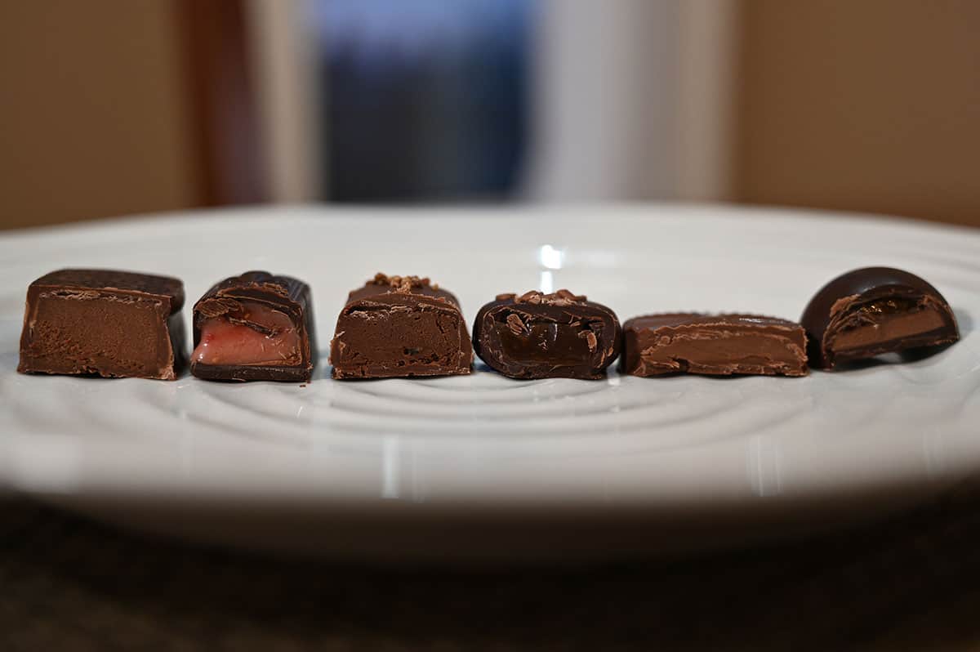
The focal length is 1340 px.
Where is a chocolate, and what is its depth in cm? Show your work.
Pixel: (712, 344)
Endpoints: (624, 344), (804, 346)
Size in pixels = √((804 - 624)² + (346 - 344)²) = 180 px
True size ≈ 3.1 cm
Depth = focal length × true size / size in pixels = 1340 × 3.1 / 180 = 23.1 cm
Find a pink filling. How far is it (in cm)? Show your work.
Pixel: (248, 339)
Endpoints: (199, 341), (298, 337)
Size in pixels = √((298 - 199)² + (341 - 337)²) = 99 px
True size ≈ 1.7 cm
Depth = focal length × true size / size in pixels = 1340 × 1.7 / 99 = 23.0 cm
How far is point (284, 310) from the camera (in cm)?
23.1
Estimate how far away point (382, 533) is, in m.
0.168
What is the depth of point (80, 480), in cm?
17.1
